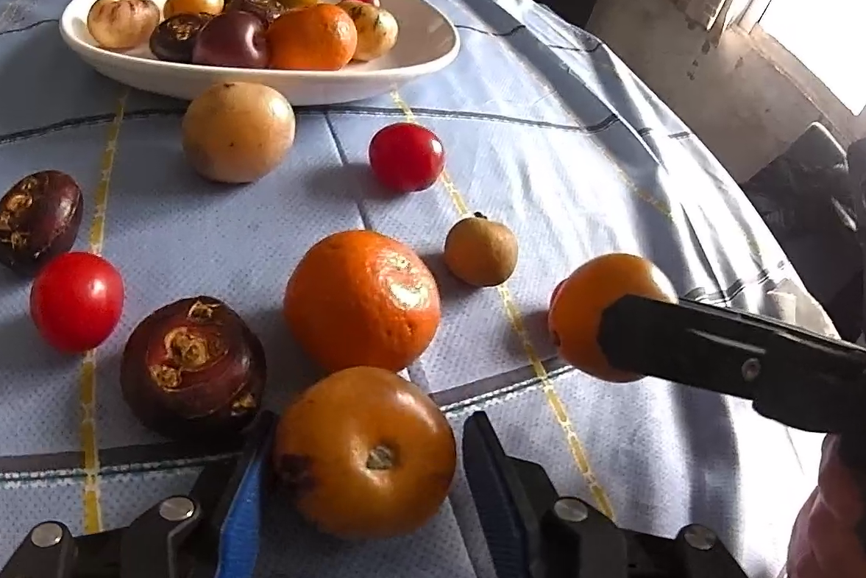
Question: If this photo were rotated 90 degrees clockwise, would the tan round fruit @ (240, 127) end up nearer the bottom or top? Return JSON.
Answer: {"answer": "top"}

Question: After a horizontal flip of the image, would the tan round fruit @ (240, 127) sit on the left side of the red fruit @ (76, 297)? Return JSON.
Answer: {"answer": "yes"}

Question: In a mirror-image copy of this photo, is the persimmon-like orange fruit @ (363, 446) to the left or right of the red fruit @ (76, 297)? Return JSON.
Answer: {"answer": "left"}

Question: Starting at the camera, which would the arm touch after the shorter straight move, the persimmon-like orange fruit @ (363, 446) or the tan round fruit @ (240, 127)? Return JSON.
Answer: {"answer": "the persimmon-like orange fruit"}

